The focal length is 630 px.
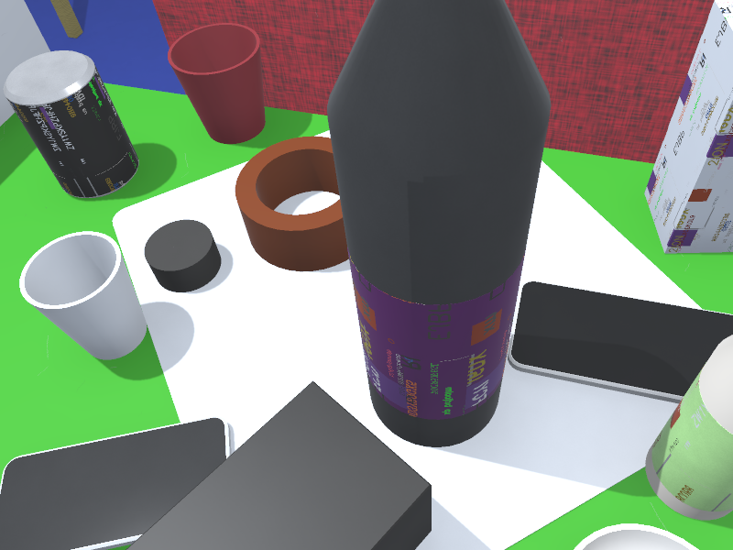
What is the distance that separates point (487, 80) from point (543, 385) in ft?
0.873

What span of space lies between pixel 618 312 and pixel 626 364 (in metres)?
0.043

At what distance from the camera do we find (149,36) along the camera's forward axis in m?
2.395

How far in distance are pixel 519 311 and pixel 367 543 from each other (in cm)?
21.5

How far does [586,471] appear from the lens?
1.268 ft

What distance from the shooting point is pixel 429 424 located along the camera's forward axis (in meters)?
0.379

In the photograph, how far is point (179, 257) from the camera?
48.7 cm

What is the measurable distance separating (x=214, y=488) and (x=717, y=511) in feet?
0.907

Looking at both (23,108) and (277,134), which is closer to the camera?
(23,108)

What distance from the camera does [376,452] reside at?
1.070 ft

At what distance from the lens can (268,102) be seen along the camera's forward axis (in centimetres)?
95.3

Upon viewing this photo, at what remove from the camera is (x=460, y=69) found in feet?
0.686

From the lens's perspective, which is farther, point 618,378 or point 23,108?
point 23,108

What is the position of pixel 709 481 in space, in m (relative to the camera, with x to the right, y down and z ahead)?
(0.178, 0.107, 0.328)

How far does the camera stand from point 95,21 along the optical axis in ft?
8.196

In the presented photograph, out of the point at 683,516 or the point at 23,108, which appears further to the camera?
the point at 23,108

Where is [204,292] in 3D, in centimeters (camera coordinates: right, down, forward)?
(-12.8, 1.4, 49.8)
